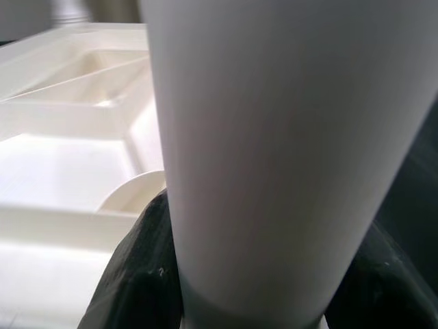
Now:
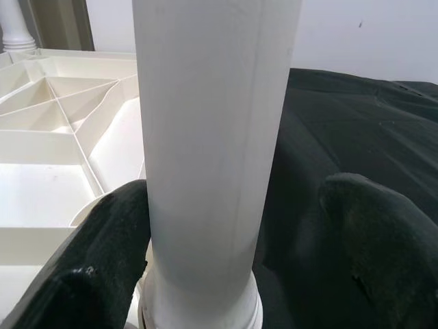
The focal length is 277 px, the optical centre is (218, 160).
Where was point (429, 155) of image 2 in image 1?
out of view
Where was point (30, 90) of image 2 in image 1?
[76, 63]
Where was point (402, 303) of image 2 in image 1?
on the gripper
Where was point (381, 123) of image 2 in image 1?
out of view
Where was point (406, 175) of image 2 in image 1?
out of view
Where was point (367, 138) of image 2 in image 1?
out of view
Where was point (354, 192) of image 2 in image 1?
on the gripper
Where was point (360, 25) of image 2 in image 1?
out of view
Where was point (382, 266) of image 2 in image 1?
on the gripper
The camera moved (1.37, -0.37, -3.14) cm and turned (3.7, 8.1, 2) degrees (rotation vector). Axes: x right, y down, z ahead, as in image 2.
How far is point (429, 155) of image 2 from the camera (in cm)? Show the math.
Same point in image 1: out of view, so can't triangulate
Depth by eye ≈ 30.1 cm
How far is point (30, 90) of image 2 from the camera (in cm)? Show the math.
Same point in image 1: (76, 63)
Lens distortion: small
With the camera's turn undone = (76, 63) rotated by (-3.7, -8.1, -2) degrees = (23, 81)
Disparity in y = 81 − 90 = -9 px, too small to triangulate
Depth by eye ≈ 35.0 cm
